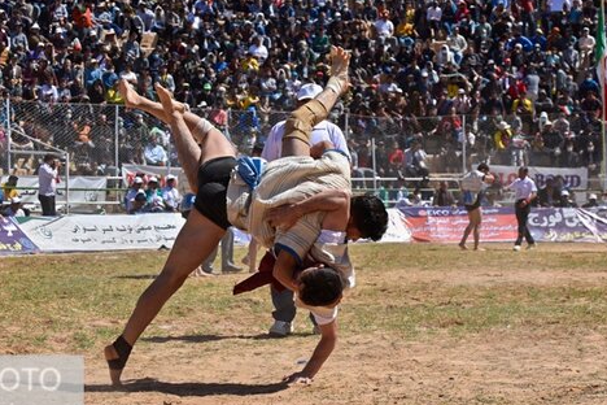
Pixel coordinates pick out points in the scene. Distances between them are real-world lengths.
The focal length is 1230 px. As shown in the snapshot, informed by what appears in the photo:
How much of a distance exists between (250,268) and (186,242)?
929 centimetres

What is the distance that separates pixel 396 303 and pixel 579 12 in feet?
90.7

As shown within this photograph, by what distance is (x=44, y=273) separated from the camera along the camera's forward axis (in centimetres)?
1686

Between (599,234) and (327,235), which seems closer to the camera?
(327,235)

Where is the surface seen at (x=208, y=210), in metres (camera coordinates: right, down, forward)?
(-0.59, 0.05, 7.59)

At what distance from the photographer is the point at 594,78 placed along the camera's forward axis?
35903 mm

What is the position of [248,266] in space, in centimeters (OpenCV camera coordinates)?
(-83, 96, 1844)

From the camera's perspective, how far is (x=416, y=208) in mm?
28028

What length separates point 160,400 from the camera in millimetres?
7139

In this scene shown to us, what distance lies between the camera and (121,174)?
24.9 meters

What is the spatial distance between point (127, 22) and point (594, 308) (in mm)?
22270

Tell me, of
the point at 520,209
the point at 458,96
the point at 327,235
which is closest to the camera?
the point at 327,235

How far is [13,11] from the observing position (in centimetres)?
2942

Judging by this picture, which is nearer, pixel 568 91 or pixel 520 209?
pixel 520 209

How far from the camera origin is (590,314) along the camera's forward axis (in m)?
11.5

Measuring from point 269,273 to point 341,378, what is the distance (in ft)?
3.37

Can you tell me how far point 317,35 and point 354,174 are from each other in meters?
9.42

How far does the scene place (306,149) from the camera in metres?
7.63

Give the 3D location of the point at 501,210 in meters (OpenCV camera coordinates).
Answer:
(4.65, 0.20, 29.13)

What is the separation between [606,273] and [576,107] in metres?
17.9

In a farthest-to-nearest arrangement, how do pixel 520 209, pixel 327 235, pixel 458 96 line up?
1. pixel 458 96
2. pixel 520 209
3. pixel 327 235

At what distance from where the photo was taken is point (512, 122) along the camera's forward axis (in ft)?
96.2
